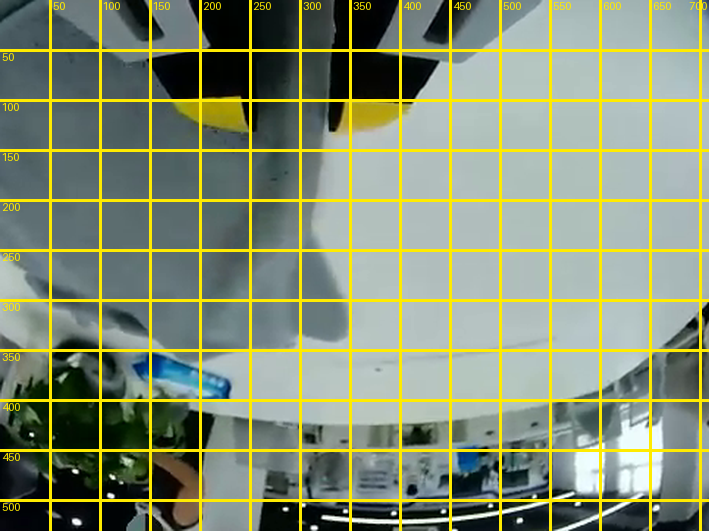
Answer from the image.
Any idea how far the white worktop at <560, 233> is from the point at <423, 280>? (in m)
0.107

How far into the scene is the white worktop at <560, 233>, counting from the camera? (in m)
0.179

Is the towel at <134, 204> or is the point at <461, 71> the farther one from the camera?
towel at <134, 204>

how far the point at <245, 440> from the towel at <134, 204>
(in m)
2.453

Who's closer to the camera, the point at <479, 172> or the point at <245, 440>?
point at <479, 172>

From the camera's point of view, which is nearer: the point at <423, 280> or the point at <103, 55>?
point at <103, 55>

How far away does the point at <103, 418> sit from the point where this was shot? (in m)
0.365

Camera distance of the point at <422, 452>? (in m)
2.600

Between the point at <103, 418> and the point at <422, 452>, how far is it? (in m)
2.935

